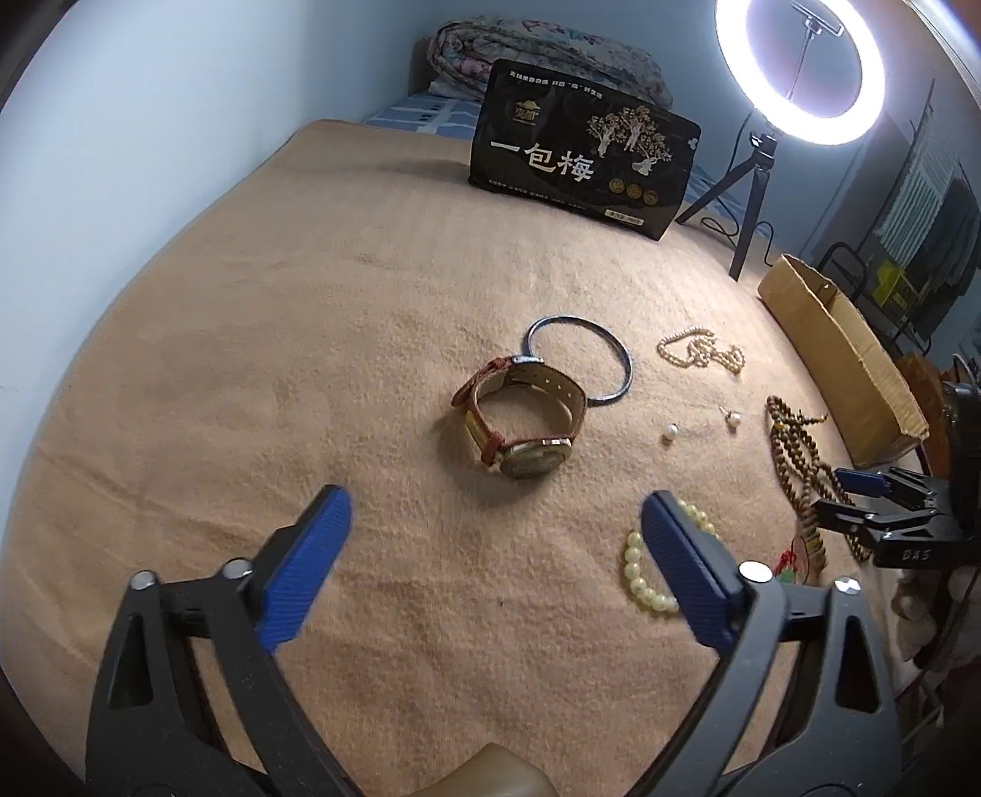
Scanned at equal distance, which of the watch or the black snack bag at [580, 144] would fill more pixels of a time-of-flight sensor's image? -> the black snack bag
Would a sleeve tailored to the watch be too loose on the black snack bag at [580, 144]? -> no
